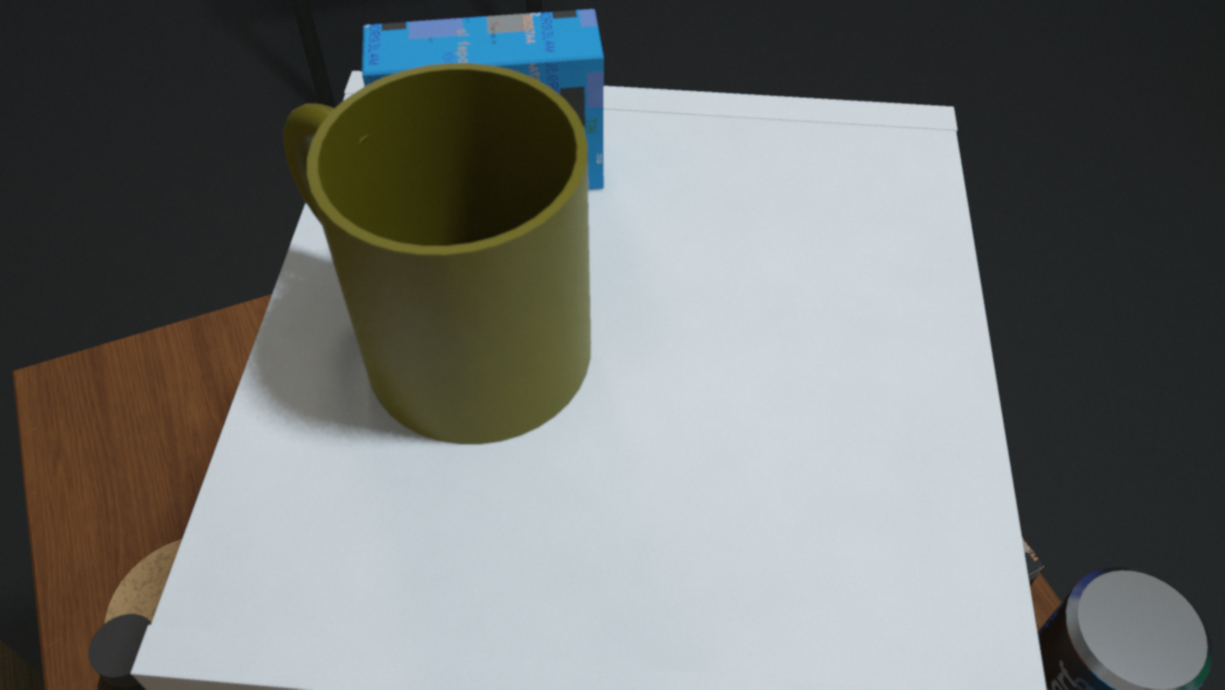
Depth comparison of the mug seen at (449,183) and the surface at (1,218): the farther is the surface at (1,218).
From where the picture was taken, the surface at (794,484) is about 34.2cm away.
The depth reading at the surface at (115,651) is 48.3cm.
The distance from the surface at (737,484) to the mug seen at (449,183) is 13.9cm.
